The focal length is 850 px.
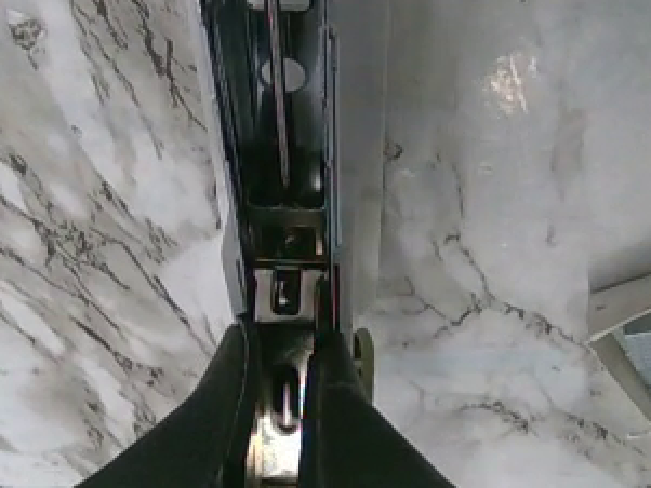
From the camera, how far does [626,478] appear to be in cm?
21.7

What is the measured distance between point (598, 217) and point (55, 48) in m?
0.11

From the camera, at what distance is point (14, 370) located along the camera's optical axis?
231 millimetres

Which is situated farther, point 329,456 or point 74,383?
point 74,383

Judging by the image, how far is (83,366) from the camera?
0.22m

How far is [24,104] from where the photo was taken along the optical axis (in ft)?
0.54

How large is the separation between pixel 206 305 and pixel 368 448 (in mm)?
113

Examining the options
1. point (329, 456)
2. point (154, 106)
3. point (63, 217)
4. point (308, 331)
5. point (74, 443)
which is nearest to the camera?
point (329, 456)

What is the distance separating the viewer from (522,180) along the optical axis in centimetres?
15.7

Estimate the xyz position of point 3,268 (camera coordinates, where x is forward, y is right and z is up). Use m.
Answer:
(0.202, -0.077, -0.006)

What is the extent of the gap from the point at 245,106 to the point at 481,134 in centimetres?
5.5

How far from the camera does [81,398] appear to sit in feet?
0.77

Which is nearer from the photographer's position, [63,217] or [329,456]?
[329,456]

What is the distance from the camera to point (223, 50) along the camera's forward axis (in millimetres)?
106

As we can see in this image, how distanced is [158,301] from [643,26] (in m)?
0.12

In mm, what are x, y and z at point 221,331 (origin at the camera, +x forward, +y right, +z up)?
(204, -25, -21)

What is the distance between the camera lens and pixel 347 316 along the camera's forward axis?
5.55 inches

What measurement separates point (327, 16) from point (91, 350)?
14.2 centimetres

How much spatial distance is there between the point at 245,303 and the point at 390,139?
43 millimetres

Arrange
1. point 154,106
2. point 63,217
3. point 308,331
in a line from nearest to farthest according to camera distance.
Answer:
point 308,331, point 154,106, point 63,217

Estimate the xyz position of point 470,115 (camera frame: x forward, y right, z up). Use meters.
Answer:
(0.150, 0.026, 0.023)

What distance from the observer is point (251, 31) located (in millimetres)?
105

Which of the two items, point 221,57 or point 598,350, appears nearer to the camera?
point 221,57
